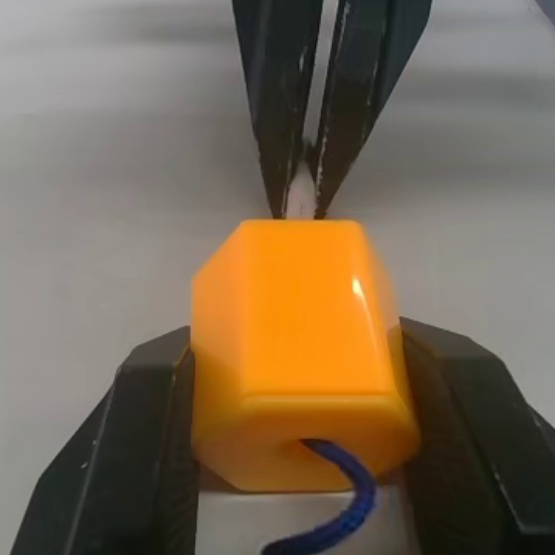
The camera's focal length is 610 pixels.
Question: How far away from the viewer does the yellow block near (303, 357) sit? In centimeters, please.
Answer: 7.6

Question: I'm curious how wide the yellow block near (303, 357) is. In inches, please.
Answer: 1.1

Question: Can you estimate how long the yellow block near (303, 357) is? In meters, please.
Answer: 0.040

